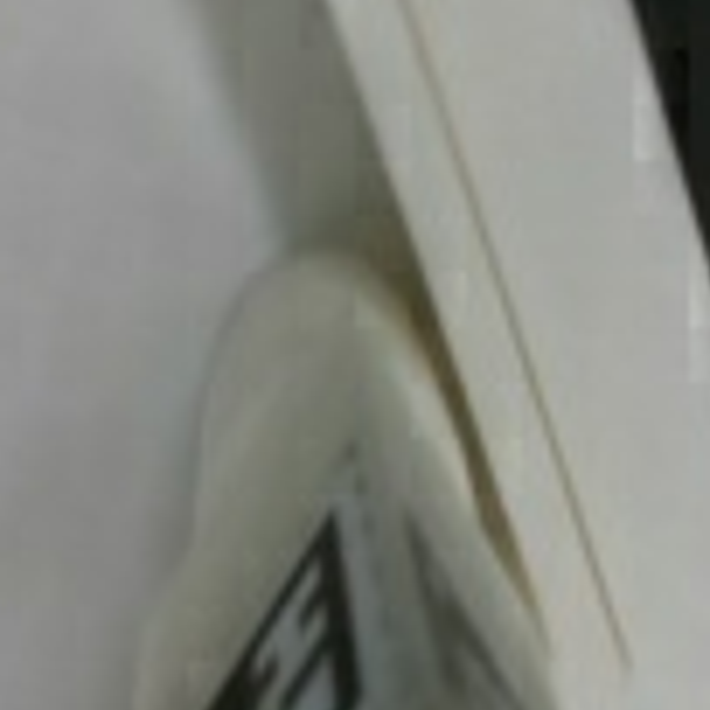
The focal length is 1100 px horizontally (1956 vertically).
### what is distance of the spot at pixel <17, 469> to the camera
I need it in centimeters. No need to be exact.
About 14 centimeters.

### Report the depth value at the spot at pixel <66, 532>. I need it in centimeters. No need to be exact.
Roughly 15 centimeters.

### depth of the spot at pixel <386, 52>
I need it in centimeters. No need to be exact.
Depth: 11 centimeters.

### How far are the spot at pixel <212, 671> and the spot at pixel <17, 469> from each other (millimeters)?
approx 57 millimeters

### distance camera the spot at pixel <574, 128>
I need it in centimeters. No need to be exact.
Estimated at 12 centimeters.

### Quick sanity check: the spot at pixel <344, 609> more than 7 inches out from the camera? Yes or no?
no

